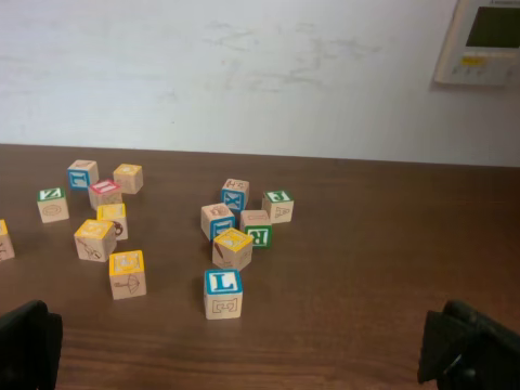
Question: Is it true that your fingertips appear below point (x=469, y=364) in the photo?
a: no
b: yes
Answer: a

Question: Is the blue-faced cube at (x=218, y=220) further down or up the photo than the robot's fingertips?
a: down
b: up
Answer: b

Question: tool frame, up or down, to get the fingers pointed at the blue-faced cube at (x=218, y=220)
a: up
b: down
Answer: b

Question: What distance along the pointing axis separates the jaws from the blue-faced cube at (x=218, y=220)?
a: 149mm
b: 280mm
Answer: b

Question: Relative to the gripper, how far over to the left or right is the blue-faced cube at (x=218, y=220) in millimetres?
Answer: Left by 8mm

